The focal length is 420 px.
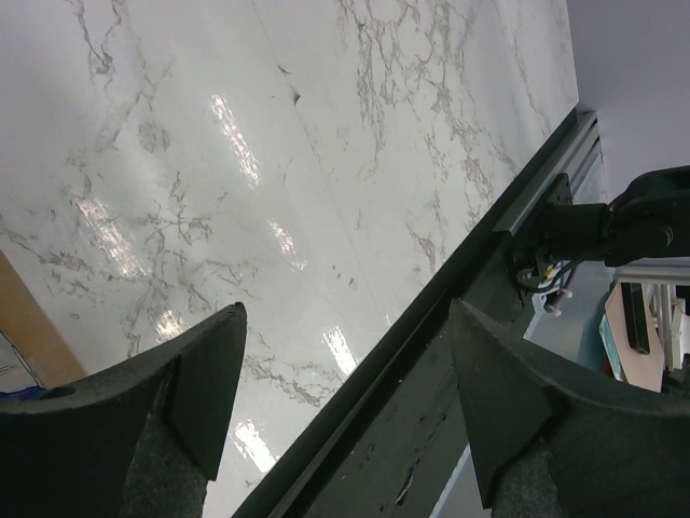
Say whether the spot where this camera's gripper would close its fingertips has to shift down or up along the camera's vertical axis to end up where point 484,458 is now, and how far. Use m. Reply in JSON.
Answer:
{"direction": "down", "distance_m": 0.033}

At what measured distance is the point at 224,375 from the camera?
12.4 cm

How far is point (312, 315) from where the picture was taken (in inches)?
9.38

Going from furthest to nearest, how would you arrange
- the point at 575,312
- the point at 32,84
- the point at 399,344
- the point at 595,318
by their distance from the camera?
the point at 595,318 → the point at 575,312 → the point at 399,344 → the point at 32,84

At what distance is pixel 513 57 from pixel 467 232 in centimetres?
20.5

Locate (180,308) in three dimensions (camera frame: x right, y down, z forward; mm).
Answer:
(-74, 20, 182)

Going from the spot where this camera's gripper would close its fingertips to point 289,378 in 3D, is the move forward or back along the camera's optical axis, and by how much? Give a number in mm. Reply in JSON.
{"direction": "forward", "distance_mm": 78}

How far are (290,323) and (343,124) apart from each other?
0.394 feet

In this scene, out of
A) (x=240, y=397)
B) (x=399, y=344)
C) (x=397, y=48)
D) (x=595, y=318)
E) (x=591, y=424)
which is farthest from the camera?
(x=595, y=318)

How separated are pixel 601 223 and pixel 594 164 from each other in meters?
0.293

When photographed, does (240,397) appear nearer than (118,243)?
No

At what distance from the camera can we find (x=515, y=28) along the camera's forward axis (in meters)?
0.431

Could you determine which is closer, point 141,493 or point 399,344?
point 141,493

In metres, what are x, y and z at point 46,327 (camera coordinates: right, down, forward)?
(-0.100, 0.022, 0.137)

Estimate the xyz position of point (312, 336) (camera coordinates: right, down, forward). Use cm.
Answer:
(-2.2, 4.2, 23.9)

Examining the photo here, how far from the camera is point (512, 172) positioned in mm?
435

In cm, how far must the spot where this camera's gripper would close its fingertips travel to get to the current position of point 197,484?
6.9

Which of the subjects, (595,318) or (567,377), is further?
(595,318)

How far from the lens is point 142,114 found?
0.168 metres

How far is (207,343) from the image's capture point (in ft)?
0.359

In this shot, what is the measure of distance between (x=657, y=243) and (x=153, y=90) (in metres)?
0.415

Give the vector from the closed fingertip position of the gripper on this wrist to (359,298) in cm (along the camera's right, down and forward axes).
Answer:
(0.7, 0.5, 11.7)

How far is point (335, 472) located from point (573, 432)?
21.8 centimetres

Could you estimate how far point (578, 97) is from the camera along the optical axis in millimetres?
598

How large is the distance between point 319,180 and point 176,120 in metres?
0.084

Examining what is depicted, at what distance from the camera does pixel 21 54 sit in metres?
0.139

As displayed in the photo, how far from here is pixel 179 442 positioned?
92 millimetres
